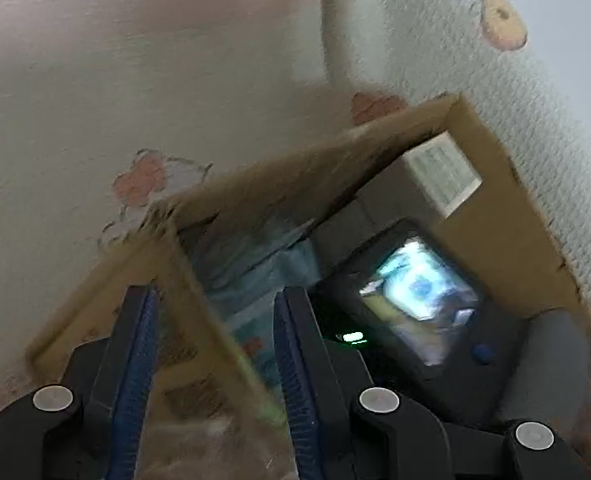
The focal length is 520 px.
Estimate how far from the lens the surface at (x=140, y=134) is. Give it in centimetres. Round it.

The depth is 39 cm.

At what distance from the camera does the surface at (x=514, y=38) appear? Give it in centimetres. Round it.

Roughly 39 cm.

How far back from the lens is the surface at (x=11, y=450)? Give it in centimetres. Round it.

6 cm or so.

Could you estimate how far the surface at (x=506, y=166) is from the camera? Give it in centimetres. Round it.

Looks like 36 cm.

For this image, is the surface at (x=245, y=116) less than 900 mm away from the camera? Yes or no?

Yes.

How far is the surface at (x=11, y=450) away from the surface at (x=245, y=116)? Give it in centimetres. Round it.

Somewhere around 43 cm.

